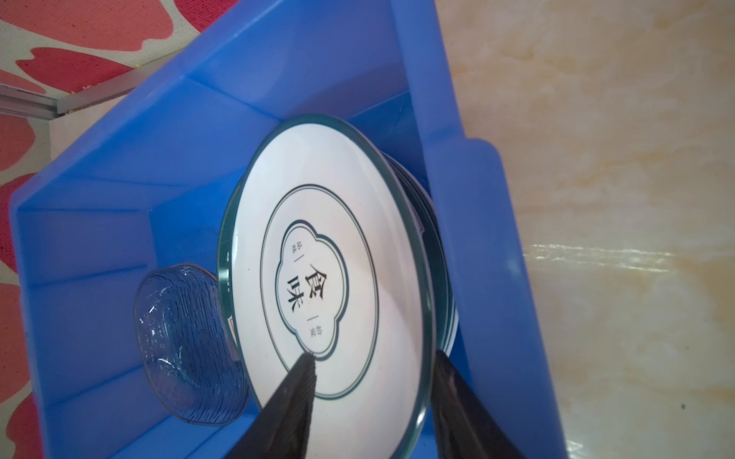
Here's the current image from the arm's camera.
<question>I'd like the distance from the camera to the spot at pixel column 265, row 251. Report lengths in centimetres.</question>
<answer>It's about 18.3 centimetres away.</answer>
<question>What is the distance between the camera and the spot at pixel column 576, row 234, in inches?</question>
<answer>That's 5.6 inches.</answer>
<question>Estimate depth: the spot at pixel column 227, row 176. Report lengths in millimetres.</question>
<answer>The depth is 241 millimetres.</answer>
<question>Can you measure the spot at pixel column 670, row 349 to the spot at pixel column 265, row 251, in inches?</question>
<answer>Around 9.3 inches.</answer>
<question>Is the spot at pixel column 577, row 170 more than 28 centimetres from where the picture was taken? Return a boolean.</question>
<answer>false</answer>
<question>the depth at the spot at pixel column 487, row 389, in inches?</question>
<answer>2.6 inches from the camera.</answer>
